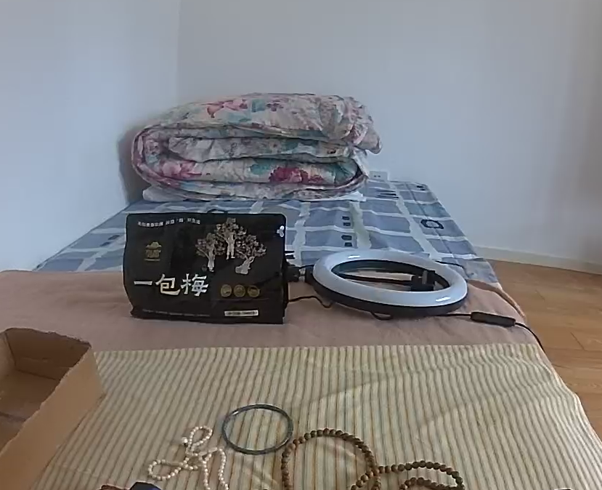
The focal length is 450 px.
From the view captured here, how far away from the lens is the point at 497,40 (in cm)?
157.9

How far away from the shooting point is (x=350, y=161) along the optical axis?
1331 millimetres

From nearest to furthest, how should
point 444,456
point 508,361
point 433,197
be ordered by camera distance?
1. point 444,456
2. point 508,361
3. point 433,197

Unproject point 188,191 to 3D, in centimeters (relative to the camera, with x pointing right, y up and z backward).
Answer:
(-34.9, 17.6, -136.9)

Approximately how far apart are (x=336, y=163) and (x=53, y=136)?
80.9cm

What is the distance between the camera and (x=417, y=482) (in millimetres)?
334

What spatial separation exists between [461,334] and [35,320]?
0.66m

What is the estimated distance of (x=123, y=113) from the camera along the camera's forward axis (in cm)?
132.5

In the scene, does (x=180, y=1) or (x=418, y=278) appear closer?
(x=418, y=278)

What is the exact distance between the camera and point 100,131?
1.21m

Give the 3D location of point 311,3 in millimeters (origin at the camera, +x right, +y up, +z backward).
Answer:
(16, 980, -1615)

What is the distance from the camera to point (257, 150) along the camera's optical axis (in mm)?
1342

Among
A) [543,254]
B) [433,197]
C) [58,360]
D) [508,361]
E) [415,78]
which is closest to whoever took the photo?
[58,360]

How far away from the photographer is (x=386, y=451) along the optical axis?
14.77 inches

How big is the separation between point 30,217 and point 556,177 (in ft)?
6.25

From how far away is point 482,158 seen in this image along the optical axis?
174.1cm

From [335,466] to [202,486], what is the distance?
12.1cm

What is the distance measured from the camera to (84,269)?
86.7 cm

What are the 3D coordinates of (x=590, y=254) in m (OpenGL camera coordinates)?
(1.338, 0.028, -1.795)

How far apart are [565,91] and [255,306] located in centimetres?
170.6

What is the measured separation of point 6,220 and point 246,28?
1.23 meters

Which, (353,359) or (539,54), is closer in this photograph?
(353,359)

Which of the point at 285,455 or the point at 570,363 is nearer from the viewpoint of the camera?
the point at 285,455
